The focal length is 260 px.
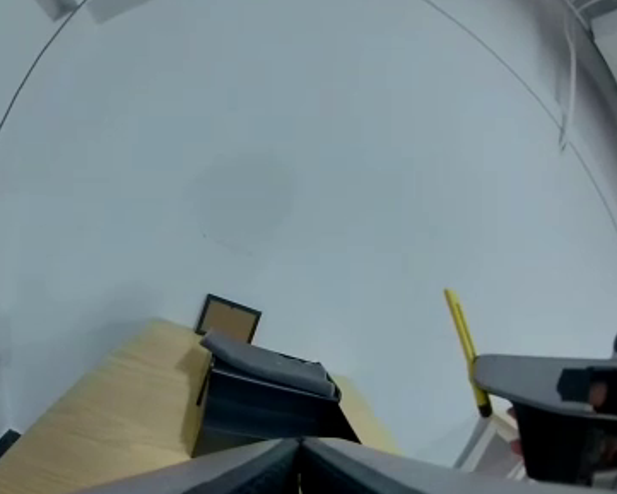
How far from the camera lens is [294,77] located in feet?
2.247

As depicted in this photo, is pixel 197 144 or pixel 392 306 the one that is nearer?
pixel 197 144

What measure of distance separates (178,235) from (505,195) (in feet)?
3.606

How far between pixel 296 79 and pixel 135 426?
0.843 meters

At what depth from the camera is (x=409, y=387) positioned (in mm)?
773

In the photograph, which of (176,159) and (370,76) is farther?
(370,76)

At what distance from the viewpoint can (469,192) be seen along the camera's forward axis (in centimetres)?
82.0

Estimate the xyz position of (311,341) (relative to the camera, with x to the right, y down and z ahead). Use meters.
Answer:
(0.011, 0.263, 0.691)

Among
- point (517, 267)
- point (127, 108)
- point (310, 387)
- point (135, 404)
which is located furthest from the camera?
point (517, 267)

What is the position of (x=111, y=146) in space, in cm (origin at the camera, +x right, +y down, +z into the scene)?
(-49.0, -28.3, 56.3)

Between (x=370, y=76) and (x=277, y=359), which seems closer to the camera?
(x=277, y=359)

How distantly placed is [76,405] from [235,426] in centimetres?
22.9

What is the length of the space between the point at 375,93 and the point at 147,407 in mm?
928

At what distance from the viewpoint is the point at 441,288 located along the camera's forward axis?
795mm

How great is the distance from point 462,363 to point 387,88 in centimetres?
97.4

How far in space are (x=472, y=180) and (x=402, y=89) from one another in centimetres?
37.1

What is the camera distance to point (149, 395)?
0.988 feet

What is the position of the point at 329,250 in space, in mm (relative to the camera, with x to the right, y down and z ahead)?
(56, 8, 705)

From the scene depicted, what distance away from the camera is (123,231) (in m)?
0.571

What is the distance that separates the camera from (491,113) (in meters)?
0.856

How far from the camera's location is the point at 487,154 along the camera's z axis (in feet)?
2.770

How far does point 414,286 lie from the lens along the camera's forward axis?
0.769 metres

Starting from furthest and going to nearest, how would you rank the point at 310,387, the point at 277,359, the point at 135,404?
the point at 277,359, the point at 310,387, the point at 135,404
